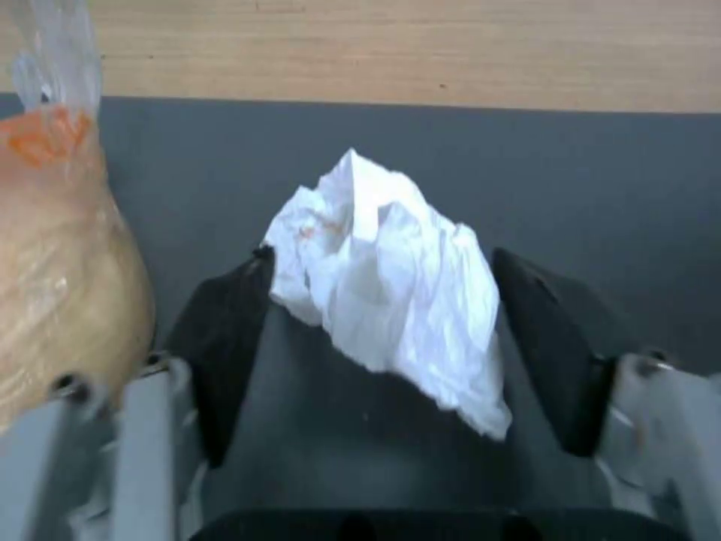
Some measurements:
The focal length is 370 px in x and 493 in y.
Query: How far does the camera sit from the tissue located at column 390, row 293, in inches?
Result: 3.7 inches
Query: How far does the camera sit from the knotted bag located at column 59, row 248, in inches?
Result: 3.7 inches
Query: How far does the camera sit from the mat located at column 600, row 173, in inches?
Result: 7.4 inches
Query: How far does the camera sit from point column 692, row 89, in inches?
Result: 9.4 inches
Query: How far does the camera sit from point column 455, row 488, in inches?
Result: 4.3 inches
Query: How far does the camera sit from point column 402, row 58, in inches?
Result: 9.9 inches
